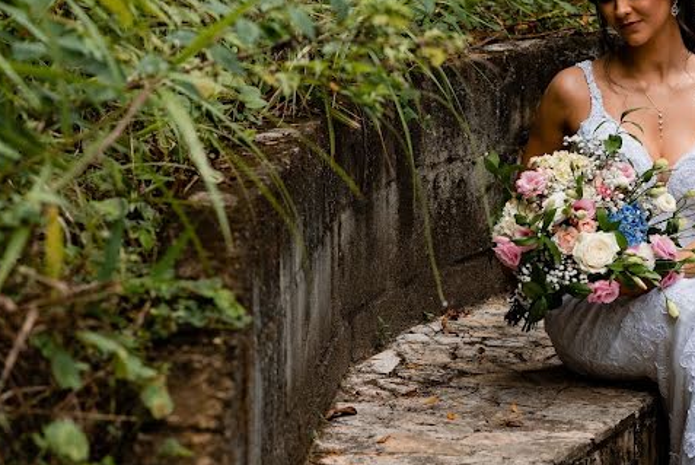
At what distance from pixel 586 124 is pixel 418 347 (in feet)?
2.56

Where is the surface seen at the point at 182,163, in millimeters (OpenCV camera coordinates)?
(-323, -134, 3267)

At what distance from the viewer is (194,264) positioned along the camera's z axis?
9.18 ft

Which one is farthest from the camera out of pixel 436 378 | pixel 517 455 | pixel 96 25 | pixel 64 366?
pixel 436 378

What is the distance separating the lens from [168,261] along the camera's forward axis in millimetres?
2630

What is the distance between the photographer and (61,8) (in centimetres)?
321

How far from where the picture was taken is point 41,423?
2417 mm

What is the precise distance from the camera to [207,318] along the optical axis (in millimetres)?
2668

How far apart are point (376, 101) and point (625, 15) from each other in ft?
3.84

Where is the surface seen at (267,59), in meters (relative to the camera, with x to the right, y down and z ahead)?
(-0.19, -0.41, 3.88)

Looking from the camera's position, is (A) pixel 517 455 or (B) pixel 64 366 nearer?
(B) pixel 64 366

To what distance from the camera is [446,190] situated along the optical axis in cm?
495

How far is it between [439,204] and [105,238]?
226 cm

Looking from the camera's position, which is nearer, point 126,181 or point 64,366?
point 64,366

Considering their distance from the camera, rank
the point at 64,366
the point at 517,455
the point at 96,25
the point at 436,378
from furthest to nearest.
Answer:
the point at 436,378 > the point at 517,455 > the point at 96,25 > the point at 64,366

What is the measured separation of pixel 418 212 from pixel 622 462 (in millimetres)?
1155

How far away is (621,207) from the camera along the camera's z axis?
3963 millimetres

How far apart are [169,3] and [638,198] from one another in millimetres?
1227

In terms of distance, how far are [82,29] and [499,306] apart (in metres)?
2.77

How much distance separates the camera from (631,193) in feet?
13.1

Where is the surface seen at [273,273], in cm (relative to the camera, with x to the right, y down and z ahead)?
(-14, 8, 312)

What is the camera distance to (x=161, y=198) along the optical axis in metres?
2.98

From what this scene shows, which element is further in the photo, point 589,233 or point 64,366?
point 589,233
